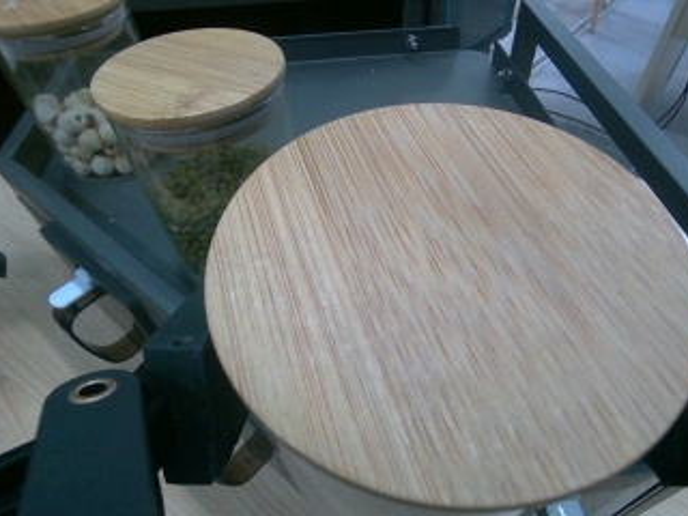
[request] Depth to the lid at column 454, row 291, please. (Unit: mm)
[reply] 67 millimetres.
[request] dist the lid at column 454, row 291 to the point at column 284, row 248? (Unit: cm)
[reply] 2.7 centimetres.
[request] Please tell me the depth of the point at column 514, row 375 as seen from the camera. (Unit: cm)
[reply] 5.9 centimetres.
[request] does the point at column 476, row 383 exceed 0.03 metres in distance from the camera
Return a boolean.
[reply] True
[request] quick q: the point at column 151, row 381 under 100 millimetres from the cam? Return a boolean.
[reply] True
